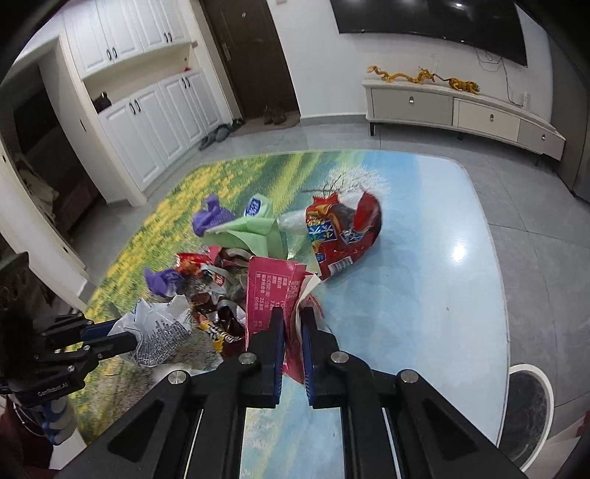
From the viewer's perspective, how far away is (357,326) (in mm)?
175

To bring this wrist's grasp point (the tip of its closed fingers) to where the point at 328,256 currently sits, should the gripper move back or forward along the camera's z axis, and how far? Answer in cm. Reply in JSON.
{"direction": "forward", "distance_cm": 6.9}

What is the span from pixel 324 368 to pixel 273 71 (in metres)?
2.77

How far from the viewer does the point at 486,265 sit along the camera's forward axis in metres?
0.17

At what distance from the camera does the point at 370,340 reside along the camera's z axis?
164 millimetres

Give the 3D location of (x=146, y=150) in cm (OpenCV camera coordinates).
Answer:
(-127.4, -93.3, 154.5)

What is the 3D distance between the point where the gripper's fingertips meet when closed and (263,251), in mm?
86

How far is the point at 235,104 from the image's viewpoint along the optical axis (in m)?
2.28

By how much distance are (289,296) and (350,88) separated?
1.94 m

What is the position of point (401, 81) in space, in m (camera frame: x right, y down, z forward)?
(0.782, -1.245, 1.103)

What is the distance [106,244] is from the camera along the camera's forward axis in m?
1.42

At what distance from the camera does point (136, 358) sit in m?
0.15

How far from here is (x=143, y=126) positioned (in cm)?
142.5

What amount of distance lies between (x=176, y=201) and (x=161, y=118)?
1926mm

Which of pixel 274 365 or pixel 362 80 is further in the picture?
pixel 362 80

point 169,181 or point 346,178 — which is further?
point 169,181

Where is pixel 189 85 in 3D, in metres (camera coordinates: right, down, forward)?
(-1.093, -1.843, 1.735)

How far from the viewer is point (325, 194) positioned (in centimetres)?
29.5

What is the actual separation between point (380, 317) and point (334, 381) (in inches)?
4.72

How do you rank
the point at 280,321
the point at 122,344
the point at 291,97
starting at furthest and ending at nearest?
1. the point at 291,97
2. the point at 122,344
3. the point at 280,321

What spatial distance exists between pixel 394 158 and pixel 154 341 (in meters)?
0.40

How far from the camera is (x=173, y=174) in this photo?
1862 millimetres

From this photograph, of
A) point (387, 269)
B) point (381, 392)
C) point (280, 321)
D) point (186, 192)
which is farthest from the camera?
point (186, 192)

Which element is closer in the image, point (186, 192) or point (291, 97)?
point (186, 192)

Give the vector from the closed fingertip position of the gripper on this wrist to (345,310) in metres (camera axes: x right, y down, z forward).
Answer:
(0.045, 0.010, 0.057)

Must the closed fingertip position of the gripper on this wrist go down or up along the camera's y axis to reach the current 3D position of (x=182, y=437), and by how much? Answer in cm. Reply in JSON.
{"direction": "down", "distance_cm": 1.6}

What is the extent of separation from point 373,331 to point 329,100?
6.460 feet
